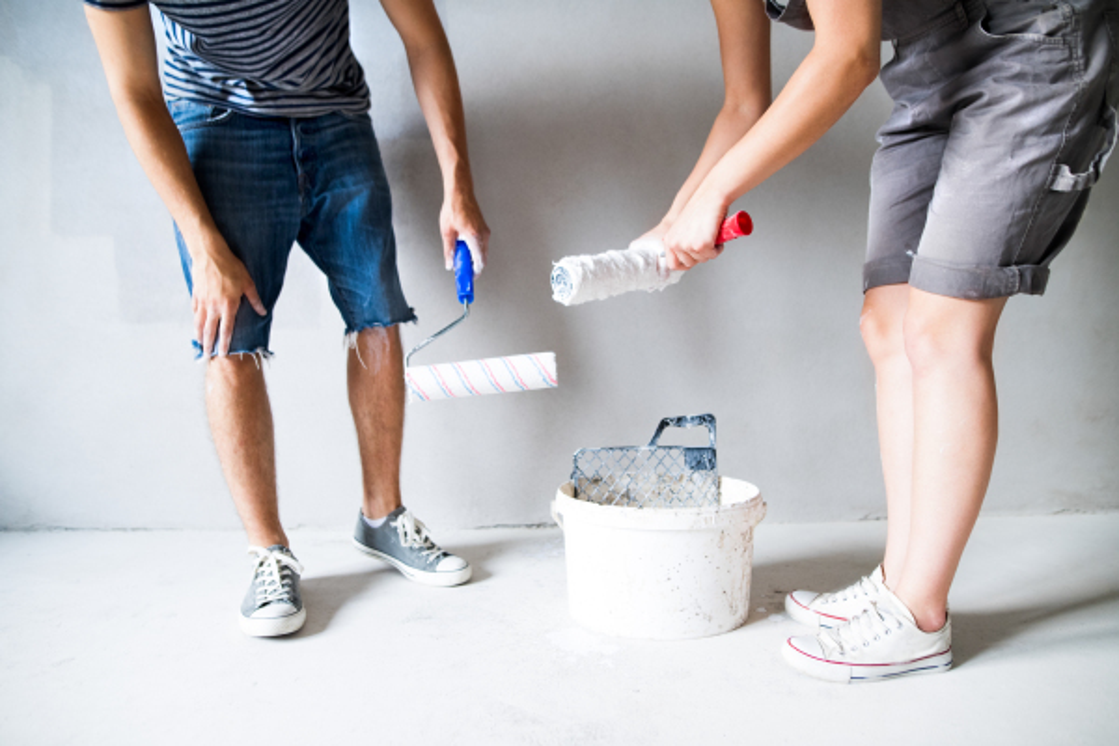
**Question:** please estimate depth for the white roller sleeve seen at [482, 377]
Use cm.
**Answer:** 144.6 centimetres.

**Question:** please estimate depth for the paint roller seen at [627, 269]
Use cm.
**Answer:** 142.3 centimetres.

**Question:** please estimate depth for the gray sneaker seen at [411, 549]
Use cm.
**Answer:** 180.1 centimetres.

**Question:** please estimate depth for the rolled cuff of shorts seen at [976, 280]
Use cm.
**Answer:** 127.5 centimetres.

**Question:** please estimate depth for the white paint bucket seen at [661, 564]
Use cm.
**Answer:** 146.9 centimetres.

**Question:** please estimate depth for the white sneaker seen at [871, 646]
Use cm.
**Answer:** 135.7 centimetres.

